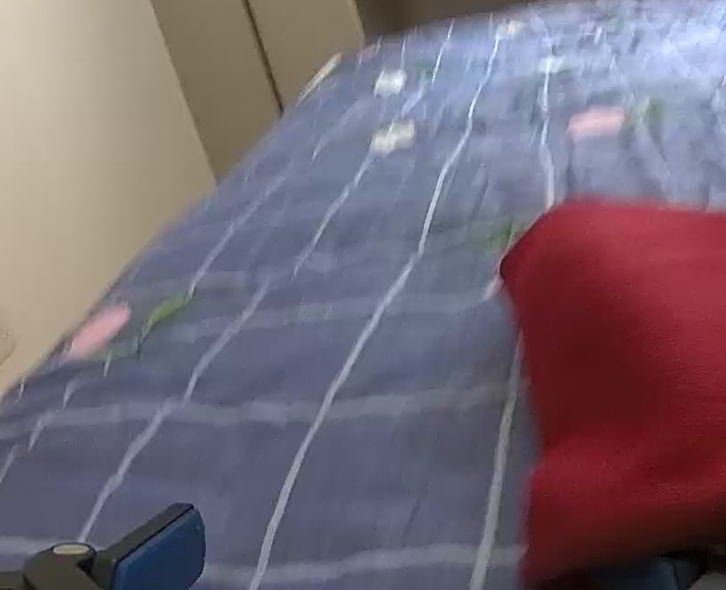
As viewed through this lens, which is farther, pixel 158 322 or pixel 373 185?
pixel 373 185

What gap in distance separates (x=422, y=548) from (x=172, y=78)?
1.800 m

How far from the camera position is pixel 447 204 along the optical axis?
1.229 feet

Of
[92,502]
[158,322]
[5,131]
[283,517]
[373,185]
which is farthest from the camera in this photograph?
[5,131]

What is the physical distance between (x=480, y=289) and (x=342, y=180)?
0.210 m

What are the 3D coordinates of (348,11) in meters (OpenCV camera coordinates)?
(-0.042, -0.731, 1.600)

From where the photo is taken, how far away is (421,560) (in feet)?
0.545

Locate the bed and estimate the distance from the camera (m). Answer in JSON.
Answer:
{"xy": [315, 359], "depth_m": 0.266}

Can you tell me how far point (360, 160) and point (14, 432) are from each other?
315 mm

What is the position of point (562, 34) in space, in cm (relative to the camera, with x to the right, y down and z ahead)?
(25.7, -34.7, 80.1)

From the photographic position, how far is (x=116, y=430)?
0.842ft

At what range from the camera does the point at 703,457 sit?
10.1cm

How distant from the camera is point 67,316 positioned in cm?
127.0

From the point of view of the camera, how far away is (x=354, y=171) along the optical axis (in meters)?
0.476

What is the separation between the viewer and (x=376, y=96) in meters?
0.700

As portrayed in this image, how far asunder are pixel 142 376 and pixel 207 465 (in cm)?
8.3

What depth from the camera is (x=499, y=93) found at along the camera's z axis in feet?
1.906

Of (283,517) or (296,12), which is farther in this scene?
(296,12)
